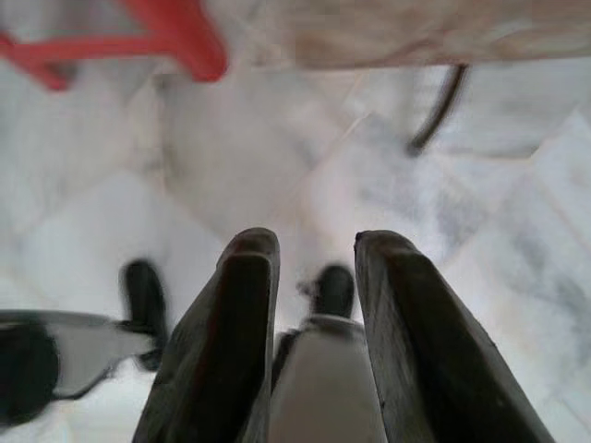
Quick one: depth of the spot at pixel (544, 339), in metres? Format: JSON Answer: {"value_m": 0.618}
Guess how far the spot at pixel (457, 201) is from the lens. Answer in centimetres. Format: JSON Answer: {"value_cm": 61.7}
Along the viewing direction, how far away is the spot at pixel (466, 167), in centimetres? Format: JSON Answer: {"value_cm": 61.4}
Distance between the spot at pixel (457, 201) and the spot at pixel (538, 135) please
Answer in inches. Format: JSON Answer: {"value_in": 6.7}
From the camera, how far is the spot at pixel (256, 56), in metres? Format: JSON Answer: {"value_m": 0.637}
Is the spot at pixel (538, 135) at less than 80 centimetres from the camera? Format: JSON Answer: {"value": true}
